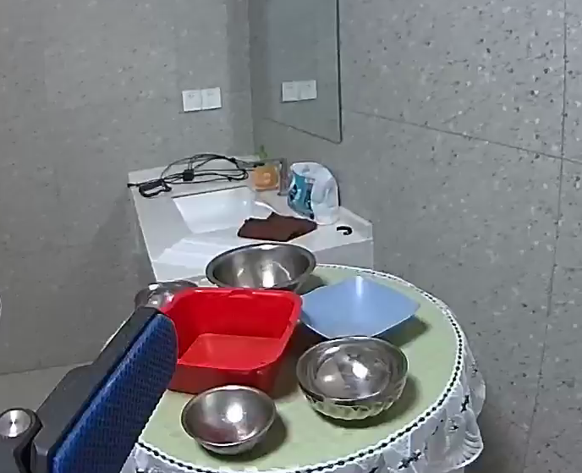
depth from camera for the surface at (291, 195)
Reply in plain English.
From the lens, the surface at (291, 195) is about 1.69 m away.
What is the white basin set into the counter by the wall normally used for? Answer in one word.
Washing
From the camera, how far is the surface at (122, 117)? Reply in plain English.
The range from the camera to the surface at (122, 117) is 2.12 m.
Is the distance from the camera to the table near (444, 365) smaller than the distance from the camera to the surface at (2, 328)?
yes
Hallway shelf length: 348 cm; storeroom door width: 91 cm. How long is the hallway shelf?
The hallway shelf is 348 cm long.
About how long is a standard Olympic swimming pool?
A standard Olympic swimming pool is 50 metres long.
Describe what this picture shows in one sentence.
Several shiny metal bowls, a red tub and a blue dish sit on a round table with a green, lace-edged cloth, in front of a white counter with a sink against grey walls.
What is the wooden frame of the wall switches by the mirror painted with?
The wall switches have no wooden frame; they are plain white plates.
